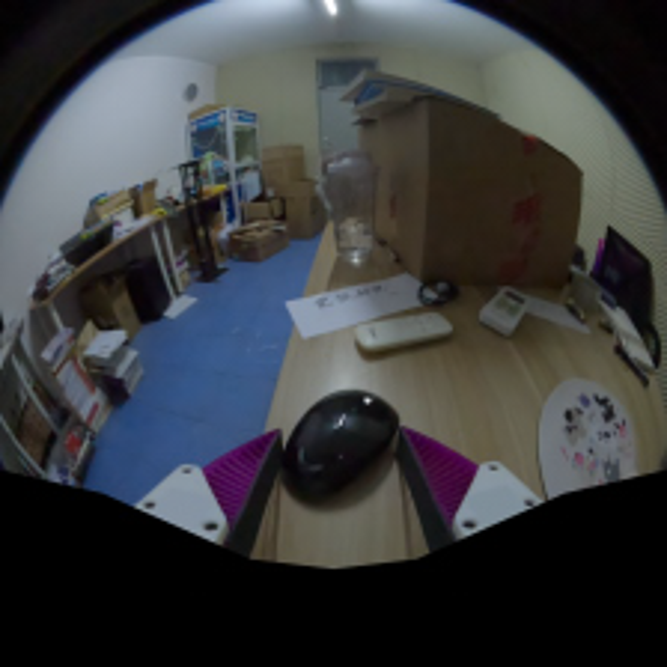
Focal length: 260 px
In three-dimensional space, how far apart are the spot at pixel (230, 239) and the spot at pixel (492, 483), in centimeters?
282.3 cm
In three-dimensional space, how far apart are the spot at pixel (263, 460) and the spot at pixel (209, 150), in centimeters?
352.4 cm
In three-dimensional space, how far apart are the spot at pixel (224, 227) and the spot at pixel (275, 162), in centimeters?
99.0 cm
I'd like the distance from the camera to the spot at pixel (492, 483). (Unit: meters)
0.074 m
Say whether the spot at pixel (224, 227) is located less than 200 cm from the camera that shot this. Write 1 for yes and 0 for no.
0
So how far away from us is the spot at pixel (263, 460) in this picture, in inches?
4.4 in
